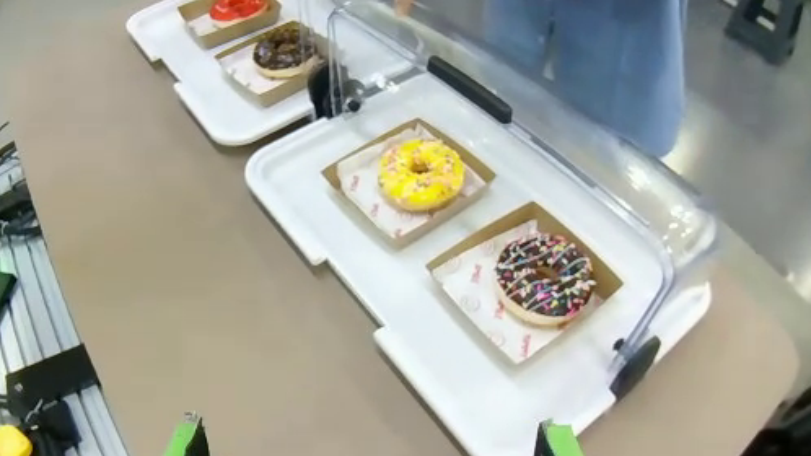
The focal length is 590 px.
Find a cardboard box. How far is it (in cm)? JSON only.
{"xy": [192, 10], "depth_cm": 92.1}
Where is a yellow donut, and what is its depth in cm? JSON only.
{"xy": [420, 171], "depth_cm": 64.6}
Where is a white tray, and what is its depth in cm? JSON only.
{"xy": [492, 401], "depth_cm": 48.8}
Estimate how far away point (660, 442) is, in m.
0.451
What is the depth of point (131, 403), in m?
0.528
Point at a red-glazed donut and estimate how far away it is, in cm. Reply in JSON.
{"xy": [238, 5], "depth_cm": 88.5}
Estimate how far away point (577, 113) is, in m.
0.430
